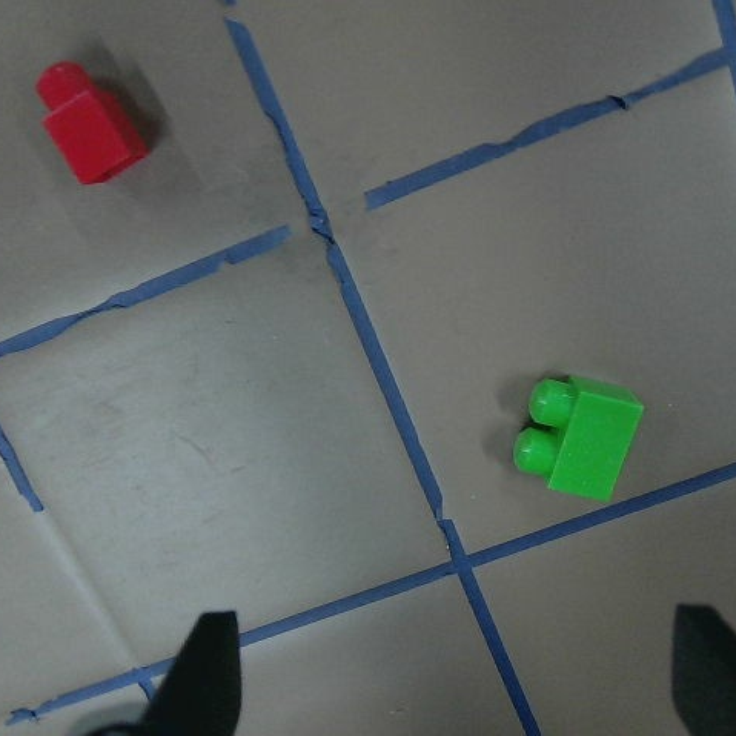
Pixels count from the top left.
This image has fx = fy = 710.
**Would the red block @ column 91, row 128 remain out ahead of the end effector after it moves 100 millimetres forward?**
yes

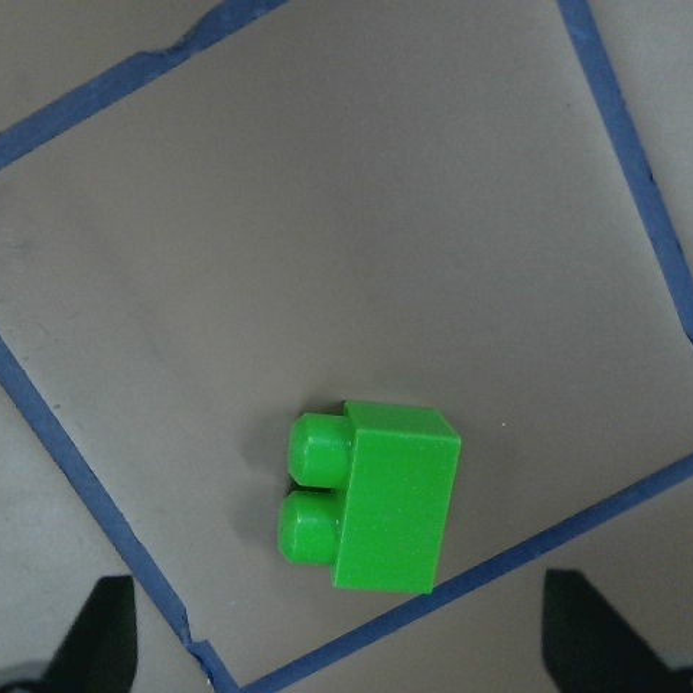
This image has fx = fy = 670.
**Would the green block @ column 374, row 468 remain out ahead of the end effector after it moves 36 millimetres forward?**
yes

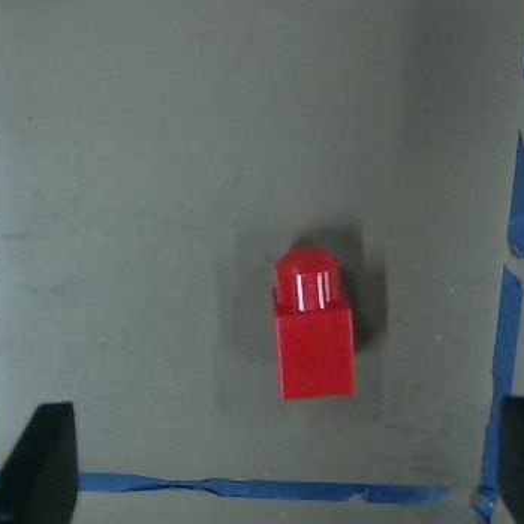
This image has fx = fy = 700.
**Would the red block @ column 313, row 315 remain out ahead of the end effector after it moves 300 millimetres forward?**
no

